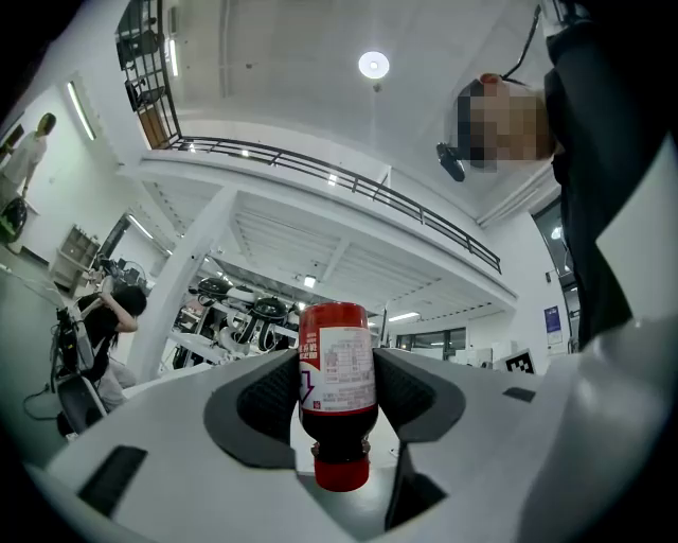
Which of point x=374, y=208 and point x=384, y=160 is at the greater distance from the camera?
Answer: Point x=384, y=160
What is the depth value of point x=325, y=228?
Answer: Roughly 188 centimetres
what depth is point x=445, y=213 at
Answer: Roughly 310 centimetres
